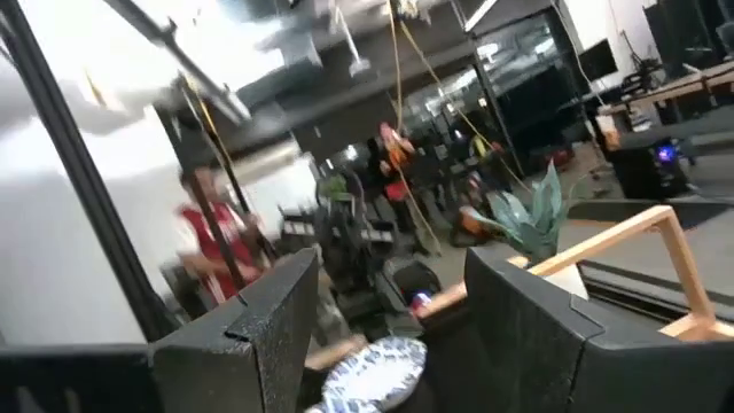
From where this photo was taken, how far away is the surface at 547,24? The surface at 547,24 sits about 138.0 in away.
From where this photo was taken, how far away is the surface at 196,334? The surface at 196,334 sits about 2.4 in away.
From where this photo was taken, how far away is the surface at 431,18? The surface at 431,18 sits about 140.9 in away.
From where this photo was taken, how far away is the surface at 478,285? The surface at 478,285 sits about 3.7 in away.
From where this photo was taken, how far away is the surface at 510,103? The surface at 510,103 sits about 140.8 in away.
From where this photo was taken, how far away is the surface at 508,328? The surface at 508,328 sits about 3.2 in away.
